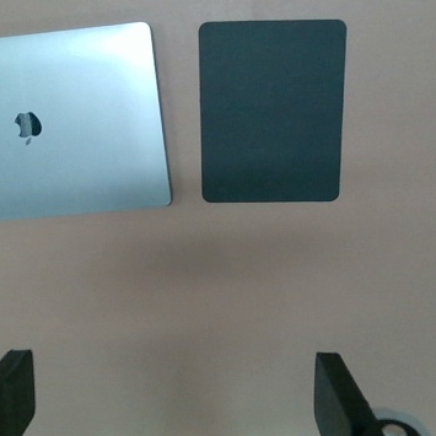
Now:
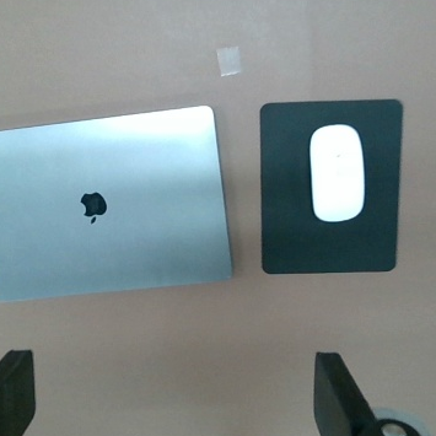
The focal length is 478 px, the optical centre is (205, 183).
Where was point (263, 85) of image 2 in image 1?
[202, 2]
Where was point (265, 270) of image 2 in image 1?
[205, 198]
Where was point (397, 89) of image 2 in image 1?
[340, 8]
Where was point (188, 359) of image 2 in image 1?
[127, 288]
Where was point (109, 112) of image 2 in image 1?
[44, 28]
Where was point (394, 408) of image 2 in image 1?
[335, 342]
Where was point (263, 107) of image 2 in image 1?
[202, 26]
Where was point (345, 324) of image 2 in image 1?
[286, 256]
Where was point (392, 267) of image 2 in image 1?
[334, 197]
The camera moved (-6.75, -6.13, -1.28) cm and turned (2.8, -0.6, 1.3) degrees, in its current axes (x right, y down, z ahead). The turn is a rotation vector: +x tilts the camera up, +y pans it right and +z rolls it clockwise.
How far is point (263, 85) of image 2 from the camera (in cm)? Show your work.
Same point in image 1: (202, 2)
Lens distortion: small
Corrected for the turn = (202, 2) rotated by (-2.8, 0.6, -1.3) degrees = (203, 28)
Shift in x = 203 − 263 = -60 px
Pixels from centre = 203 − 205 = -2 px
Depth = (focal length × move right − pixels from centre × move ahead) / shift = (478 × (-6.75) − (-2) × (-1.28)) / (-60) = (-3226.5 − 2.56) / (-60) = -3229.06 / (-60) = 53.8 cm
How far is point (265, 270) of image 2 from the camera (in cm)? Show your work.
Same point in image 1: (205, 198)
Lens distortion: small
Corrected for the turn = (205, 198) rotated by (-2.8, 0.6, -1.3) degrees = (211, 221)
Shift in x = 211 − 265 = -54 px
Pixels from centre = 211 − 205 = 6 px
Depth = (focal length × move right − pixels from centre × move ahead) / shift = (478 × (-6.75) − 6 × (-1.28)) / (-54) = (-3226.5 − (-7.68)) / (-54) = -3218.82 / (-54) = 59.6 cm
